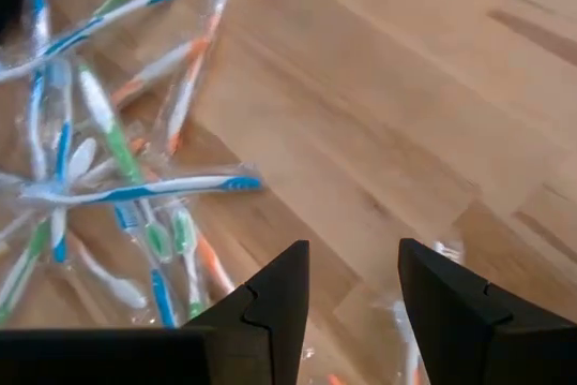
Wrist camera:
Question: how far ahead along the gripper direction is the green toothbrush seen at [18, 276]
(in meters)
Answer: Roughly 0.149 m.

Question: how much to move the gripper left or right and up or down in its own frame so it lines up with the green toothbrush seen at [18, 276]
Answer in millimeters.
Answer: Move 271 mm to the left and 113 mm down.

